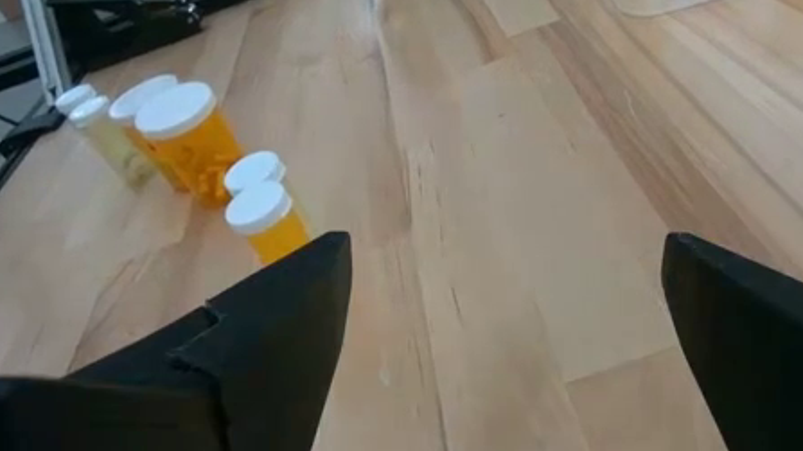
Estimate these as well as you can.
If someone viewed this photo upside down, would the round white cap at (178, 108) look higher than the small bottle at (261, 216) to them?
No
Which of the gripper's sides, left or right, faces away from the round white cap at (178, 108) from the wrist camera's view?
Right
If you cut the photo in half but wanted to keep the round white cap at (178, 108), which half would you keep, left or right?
Left
